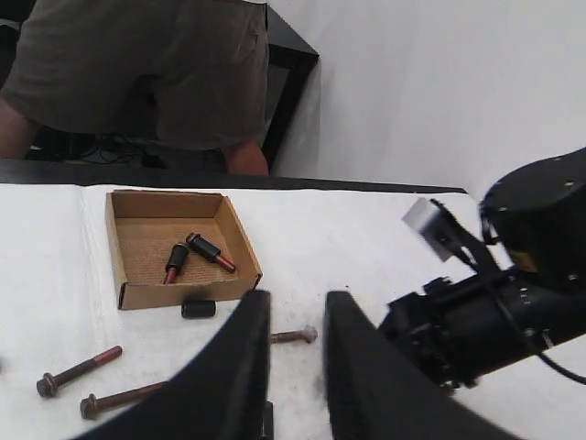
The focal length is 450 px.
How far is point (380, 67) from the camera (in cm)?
117.2
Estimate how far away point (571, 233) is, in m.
0.262
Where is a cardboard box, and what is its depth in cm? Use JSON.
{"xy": [147, 222], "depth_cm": 58.1}
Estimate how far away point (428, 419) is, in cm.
6.3
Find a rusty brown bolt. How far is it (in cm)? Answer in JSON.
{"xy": [90, 407], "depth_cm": 36.8}
